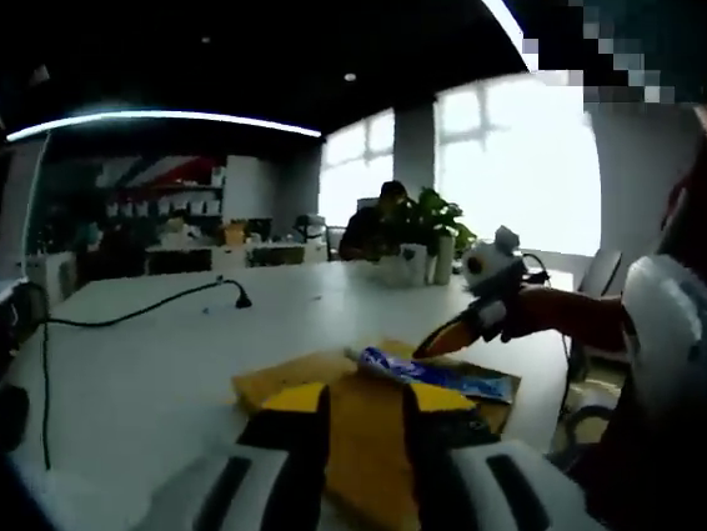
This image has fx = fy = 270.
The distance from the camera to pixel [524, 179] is 6.7 ft.
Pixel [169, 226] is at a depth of 9.2 ft.
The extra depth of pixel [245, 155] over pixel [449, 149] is 8.0 ft.
